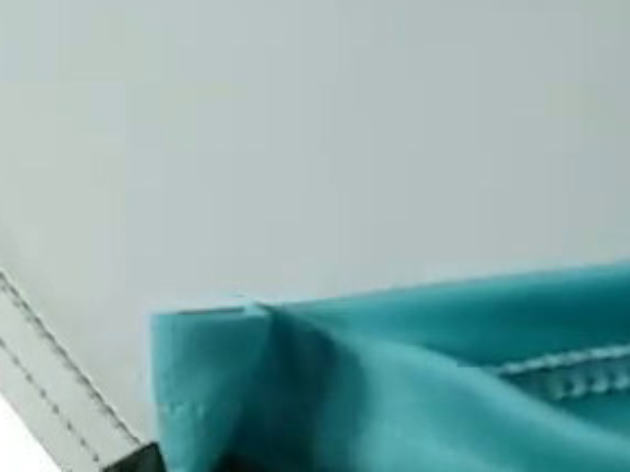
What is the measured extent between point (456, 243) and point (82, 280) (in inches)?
9.53

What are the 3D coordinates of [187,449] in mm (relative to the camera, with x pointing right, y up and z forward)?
(-17, -28, 126)

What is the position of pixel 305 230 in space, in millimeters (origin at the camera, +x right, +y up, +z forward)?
(-6, 3, 579)

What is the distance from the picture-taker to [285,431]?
5.41 inches

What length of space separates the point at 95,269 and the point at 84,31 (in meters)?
0.148

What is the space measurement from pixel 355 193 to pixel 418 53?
0.084 m

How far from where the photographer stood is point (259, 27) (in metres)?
0.571

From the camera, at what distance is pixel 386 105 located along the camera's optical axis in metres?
0.555

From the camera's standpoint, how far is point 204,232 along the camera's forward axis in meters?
0.599

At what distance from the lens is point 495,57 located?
533 millimetres

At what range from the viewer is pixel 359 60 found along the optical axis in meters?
0.556

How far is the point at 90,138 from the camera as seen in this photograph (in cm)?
61.4

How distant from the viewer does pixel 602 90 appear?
521mm

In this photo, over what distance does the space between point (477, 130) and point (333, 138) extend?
8.1cm

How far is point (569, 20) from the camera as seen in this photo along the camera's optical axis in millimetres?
519

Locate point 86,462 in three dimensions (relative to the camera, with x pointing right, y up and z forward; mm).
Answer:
(-153, -151, 643)
